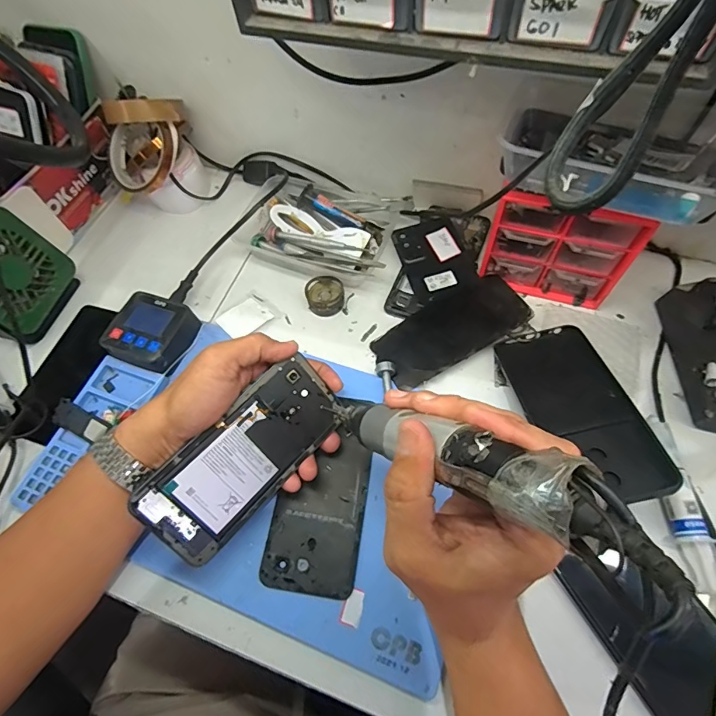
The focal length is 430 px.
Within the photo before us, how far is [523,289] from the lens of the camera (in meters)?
0.453

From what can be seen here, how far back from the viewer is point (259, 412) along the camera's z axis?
1.104 feet

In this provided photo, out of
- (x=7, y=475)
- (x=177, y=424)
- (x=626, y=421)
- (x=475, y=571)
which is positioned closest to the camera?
(x=475, y=571)

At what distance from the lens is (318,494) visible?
1.196 feet

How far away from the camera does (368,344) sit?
1.445 feet

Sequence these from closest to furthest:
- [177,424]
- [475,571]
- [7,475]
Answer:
[475,571], [177,424], [7,475]

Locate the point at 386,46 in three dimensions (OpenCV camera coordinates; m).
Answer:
(0.018, -0.195, 0.271)

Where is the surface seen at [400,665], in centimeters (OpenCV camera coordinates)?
(3.1, 22.0, 30.9)

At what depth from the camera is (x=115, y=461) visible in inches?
12.01

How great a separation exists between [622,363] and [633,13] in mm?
276

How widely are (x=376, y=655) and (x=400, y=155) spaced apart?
47.3 cm

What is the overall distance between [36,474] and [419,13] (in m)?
0.463

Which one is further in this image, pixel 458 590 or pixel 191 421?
pixel 191 421

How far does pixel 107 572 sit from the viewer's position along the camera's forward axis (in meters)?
0.324

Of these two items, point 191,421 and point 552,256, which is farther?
point 552,256

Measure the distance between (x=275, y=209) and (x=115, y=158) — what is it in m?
0.193

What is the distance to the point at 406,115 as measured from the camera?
0.437 meters

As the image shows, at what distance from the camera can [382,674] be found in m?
0.309

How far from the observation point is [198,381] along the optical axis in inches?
11.81

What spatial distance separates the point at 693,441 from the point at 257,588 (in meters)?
0.387

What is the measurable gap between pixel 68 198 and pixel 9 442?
0.919ft

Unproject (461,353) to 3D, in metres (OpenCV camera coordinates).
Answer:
(0.099, -0.004, 0.415)

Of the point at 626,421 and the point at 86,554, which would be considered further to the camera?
the point at 626,421
